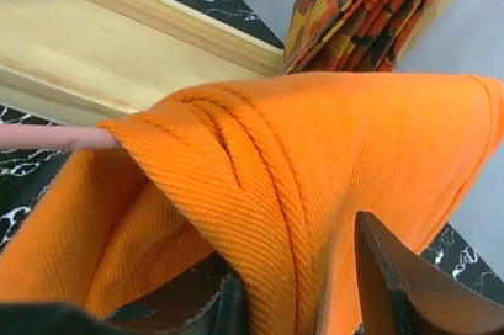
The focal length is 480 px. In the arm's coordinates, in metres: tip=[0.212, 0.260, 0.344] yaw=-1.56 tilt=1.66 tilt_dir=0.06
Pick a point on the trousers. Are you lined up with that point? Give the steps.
Trousers: at (325, 141)
Where the gripper would land if it went straight down: (312, 222)
Gap right in the image: about -0.008 m (measured in the arm's xy plane; from this camera angle, the point appears right of the landing spot)
Gap up in the image: about 0.011 m
Image right, in the arm's axes = (cos(yaw), sin(yaw)) = (cos(-1.56), sin(-1.56)) = (0.011, -1.000)
Image up, in the arm's axes = (-sin(yaw), cos(yaw)) = (1.000, 0.011)
Move = gap right * image right + gap up * image up = -0.008 * (0.011, -1.000) + 0.011 * (1.000, 0.011) = (0.011, 0.008) m
New position = tip + move = (0.212, 0.260) + (0.011, 0.008) = (0.223, 0.268) m
Length of the move = sqrt(0.011^2 + 0.008^2) = 0.014 m
Lined up (within 0.02 m)? 0.014 < 0.02, so yes
